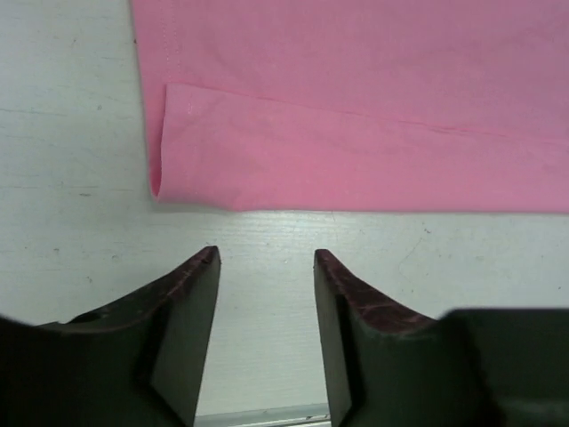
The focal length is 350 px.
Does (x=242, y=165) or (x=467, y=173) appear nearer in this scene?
(x=242, y=165)

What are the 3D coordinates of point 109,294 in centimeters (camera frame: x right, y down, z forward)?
(-11.2, 5.2, 23.0)

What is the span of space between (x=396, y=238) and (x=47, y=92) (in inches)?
9.78

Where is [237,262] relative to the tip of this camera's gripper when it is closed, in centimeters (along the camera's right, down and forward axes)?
(-2.3, 1.5, 9.5)

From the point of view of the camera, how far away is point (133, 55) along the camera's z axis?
19.9cm

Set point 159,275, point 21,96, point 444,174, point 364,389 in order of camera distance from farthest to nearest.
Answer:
1. point 444,174
2. point 159,275
3. point 21,96
4. point 364,389

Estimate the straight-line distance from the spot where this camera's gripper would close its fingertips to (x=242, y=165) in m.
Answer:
0.09

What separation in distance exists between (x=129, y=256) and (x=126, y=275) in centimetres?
1.3

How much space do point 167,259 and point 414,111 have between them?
0.20 metres

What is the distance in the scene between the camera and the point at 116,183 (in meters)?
0.21

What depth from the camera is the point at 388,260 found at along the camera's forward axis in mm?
271

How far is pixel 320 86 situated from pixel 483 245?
7.48 inches

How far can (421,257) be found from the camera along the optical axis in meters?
0.28

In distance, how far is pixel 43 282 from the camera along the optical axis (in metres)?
0.22

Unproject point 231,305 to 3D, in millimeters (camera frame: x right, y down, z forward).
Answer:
(-33, 64, 252)

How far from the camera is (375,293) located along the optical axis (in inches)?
3.74

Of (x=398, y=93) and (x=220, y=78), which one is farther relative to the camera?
(x=398, y=93)

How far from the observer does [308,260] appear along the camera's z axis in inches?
10.06

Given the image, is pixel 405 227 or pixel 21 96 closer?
pixel 21 96

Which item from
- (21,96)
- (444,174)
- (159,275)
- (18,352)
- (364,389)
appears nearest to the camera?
(18,352)

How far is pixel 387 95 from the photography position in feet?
0.77

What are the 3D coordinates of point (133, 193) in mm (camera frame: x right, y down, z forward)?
(-90, -15, 218)

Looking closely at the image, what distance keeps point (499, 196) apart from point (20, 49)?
0.34m

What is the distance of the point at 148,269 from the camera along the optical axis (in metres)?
0.23

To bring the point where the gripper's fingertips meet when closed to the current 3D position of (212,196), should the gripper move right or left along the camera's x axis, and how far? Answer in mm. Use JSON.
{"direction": "left", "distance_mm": 37}

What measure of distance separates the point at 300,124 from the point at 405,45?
0.09 m

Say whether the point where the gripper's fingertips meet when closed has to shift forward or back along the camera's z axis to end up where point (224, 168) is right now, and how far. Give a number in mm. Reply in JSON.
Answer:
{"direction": "forward", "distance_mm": 76}
